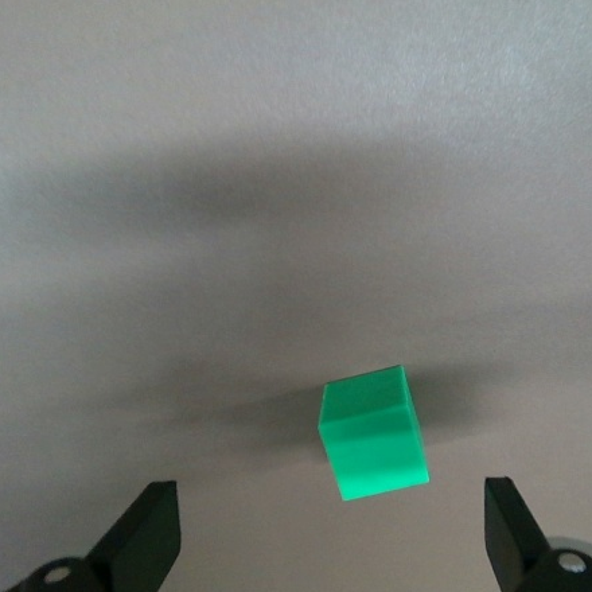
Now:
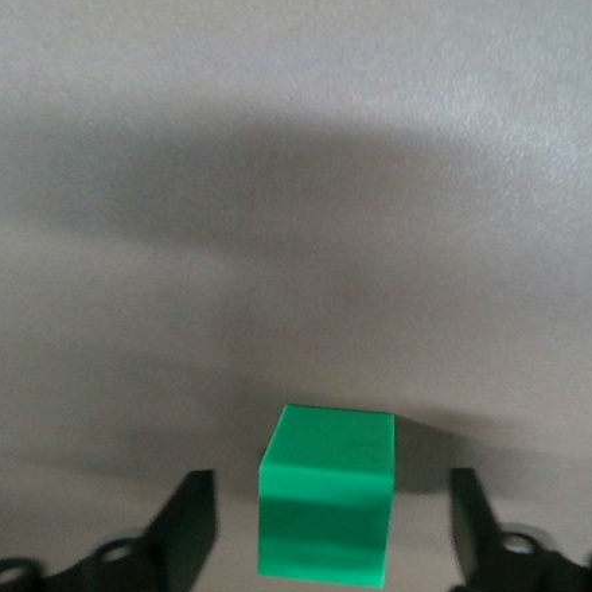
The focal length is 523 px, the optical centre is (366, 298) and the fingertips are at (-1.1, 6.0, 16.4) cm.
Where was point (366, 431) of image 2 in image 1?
[385, 381]
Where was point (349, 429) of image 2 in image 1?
[373, 385]
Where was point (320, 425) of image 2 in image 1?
[353, 388]
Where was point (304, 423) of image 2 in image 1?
[341, 390]
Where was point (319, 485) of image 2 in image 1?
[362, 426]
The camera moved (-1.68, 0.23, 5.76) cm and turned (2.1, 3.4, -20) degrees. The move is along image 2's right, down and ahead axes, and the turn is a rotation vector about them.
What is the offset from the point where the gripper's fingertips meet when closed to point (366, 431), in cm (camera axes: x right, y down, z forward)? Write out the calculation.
In image 1: (385, 381)
Lens distortion: small
Corrected for the turn = (385, 381) rotated by (-2.1, -3.4, 20) degrees = (322, 397)
Shift in x = 322 − 366 = -44 px
Pixels from centre = 322 − 366 = -44 px
Depth = (focal length × move right − pixels from centre × move ahead) / shift = (523 × (-1.68) − (-44) × 5.76) / (-44) = (-878.64 − (-253.44)) / (-44) = -625.2 / (-44) = 14.2 cm
Right of the camera = (x − centre x) × depth / focal length = (366 − 366) × 14.2 / 523 = 0.0 cm
Down from the camera = (y − centre y) × depth / focal length = (431 − 298) × 14.2 / 523 = 3.6 cm
Offset = (right, down, depth) − fingertips = (0.0, 3.6, 14.2) − (-1.1, 6.0, 16.4) = (1.1, -2.4, -2.2) cm
Would closing now pinch that exact spot? no
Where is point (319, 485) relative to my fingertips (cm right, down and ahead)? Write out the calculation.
In image 1: (362, 426)
Lens distortion: small
Corrected for the turn = (362, 426) rotated by (-2.1, -3.4, 20) degrees = (284, 432)
Shift in y = 432 − 485 = -53 px
Pixels from centre = 432 − 298 = 134 px
Depth = (focal length × move down − pixels from centre × move ahead) / shift = (523 × 0.23 − 134 × 5.76) / (-53) = (120.29 − 771.84) / (-53) = -651.55 / (-53) = 12.3 cm
Right of the camera = (x − centre x) × depth / focal length = (319 − 366) × 12.3 / 523 = -1.1 cm
Down from the camera = (y − centre y) × depth / focal length = (485 − 298) × 12.3 / 523 = 4.4 cm
Offset = (right, down, depth) − fingertips = (-1.1, 4.4, 12.3) − (-1.1, 6.0, 16.4) = (0.0, -1.6, -4.1) cm
Would closing now pinch that exact spot? no
